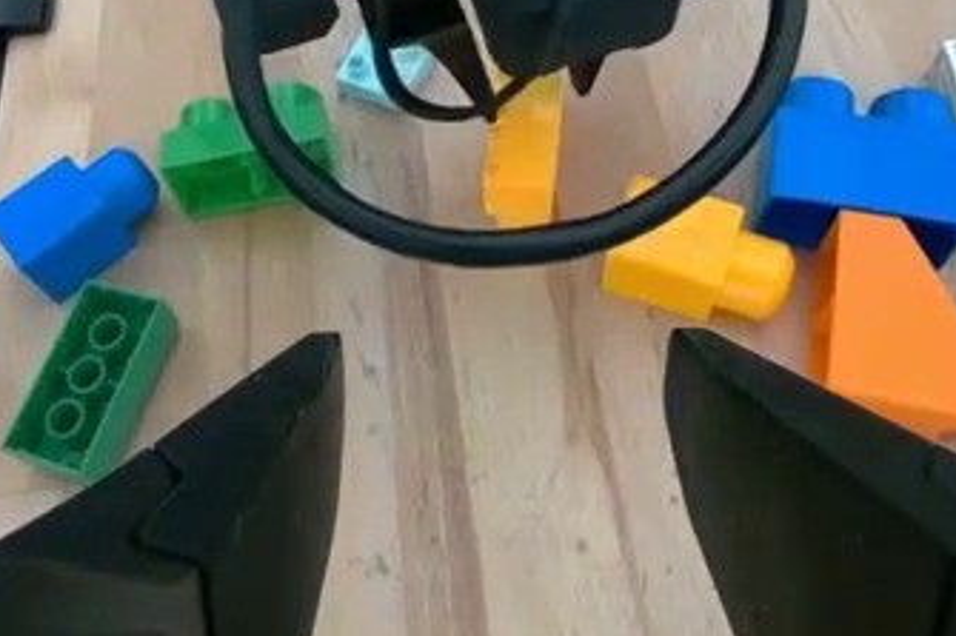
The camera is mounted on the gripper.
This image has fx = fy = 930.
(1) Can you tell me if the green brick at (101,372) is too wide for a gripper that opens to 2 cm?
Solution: Yes
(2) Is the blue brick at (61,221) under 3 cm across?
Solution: No
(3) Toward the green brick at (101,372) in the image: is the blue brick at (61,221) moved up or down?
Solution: Down
